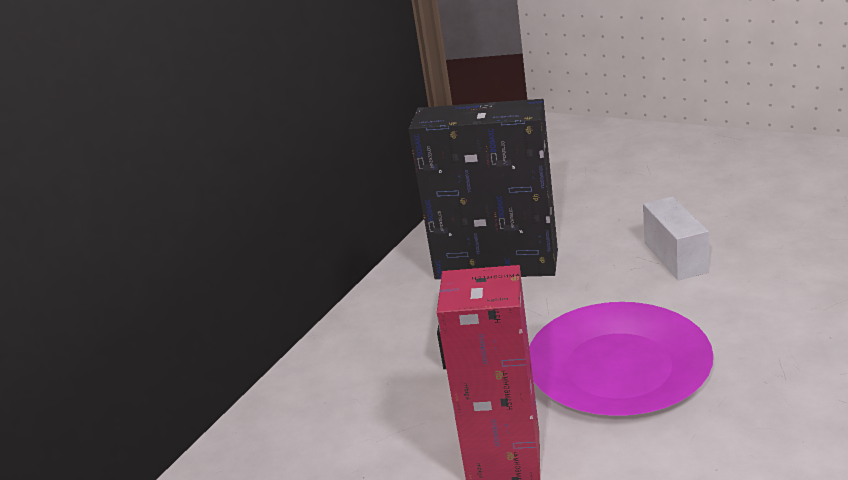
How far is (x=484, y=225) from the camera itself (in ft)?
3.938

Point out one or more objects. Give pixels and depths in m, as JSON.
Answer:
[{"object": "plate", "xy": [620, 358], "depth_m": 1.055}]

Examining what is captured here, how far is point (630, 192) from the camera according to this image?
137.8 centimetres

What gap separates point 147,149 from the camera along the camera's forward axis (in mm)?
1234

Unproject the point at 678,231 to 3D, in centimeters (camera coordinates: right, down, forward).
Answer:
(30.6, -1.0, 115.6)

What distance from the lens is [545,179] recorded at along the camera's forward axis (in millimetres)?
1152

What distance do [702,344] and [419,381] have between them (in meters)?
0.311

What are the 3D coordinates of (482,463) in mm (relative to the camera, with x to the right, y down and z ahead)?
(56, 213, 917)

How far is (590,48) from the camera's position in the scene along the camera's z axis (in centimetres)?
156.1

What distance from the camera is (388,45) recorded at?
167.1cm

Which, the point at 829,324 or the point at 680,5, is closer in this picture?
the point at 829,324

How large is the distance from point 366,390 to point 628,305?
1.041ft

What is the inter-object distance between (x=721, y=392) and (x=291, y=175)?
762mm

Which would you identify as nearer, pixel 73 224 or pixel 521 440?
pixel 521 440

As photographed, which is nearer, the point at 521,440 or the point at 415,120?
the point at 521,440

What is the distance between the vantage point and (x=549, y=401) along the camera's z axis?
1.018 meters

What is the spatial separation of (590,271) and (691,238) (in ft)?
0.447

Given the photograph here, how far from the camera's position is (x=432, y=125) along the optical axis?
1.145 m
